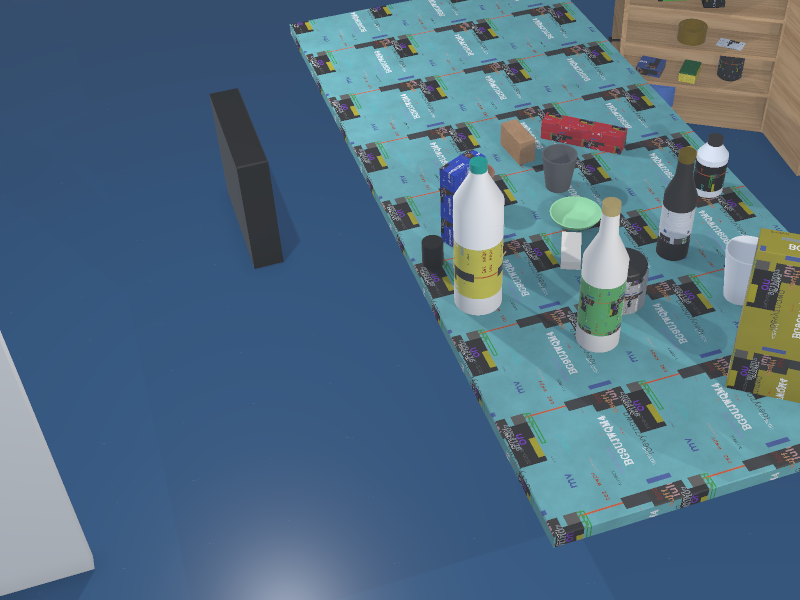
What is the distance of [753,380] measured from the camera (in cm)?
180.8

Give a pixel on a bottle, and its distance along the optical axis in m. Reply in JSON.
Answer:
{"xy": [478, 241], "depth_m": 1.876}

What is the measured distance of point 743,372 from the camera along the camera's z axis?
180.4 cm

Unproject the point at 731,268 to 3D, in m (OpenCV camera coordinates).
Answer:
(0.585, -0.056, 1.933)

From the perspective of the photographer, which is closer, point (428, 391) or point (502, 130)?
point (502, 130)

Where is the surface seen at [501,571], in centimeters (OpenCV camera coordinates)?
(23.4, 62.6, 252.4)

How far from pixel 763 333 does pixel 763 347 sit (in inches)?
1.20

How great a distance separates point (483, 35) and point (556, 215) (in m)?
0.744

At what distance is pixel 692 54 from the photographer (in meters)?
3.798

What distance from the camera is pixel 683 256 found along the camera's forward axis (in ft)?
6.821

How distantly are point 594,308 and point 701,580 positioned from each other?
3.146 feet

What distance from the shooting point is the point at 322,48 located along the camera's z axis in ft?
8.920

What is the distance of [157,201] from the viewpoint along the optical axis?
3.615 metres

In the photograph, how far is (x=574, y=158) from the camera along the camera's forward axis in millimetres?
2224

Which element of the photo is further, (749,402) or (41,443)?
(41,443)

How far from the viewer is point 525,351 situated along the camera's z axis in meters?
1.923

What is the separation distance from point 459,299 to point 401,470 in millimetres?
878

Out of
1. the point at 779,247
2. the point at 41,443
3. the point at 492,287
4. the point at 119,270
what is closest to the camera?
the point at 779,247
